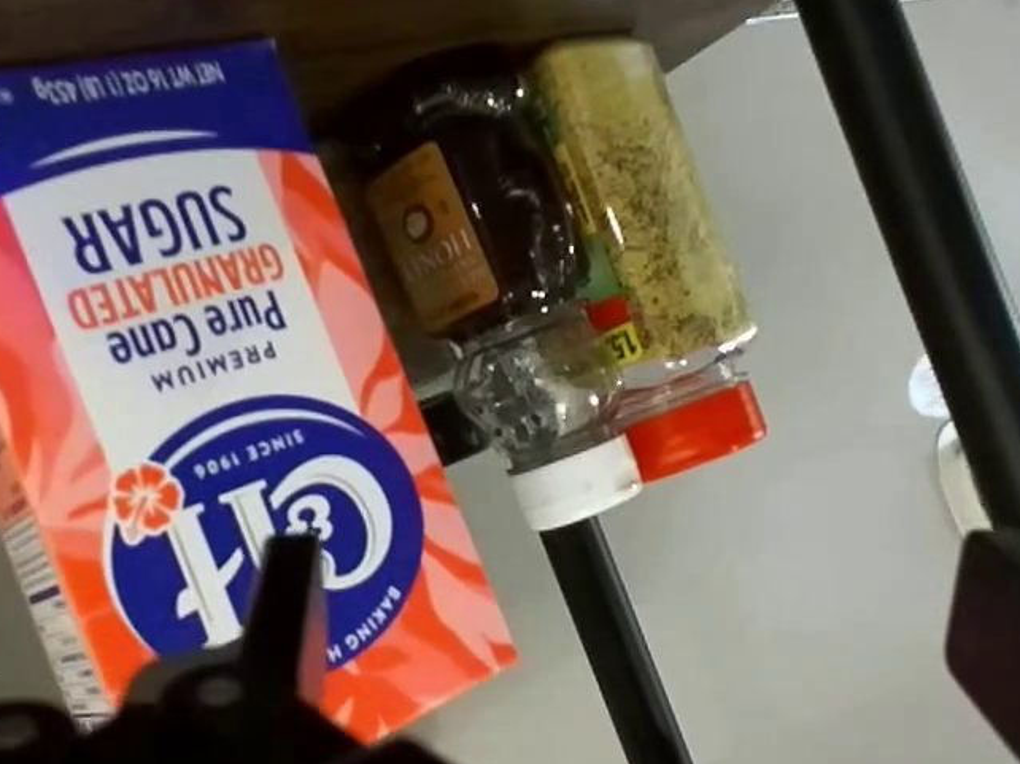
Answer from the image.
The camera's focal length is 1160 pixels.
Prompt: To tow the seasoning jar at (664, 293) further from the centre of the photo, which side of it should the rope be tied to, right or left?
Response: Right

Prompt: After spinning the image half a turn, is the seasoning jar on the left-hand side?
Response: Yes

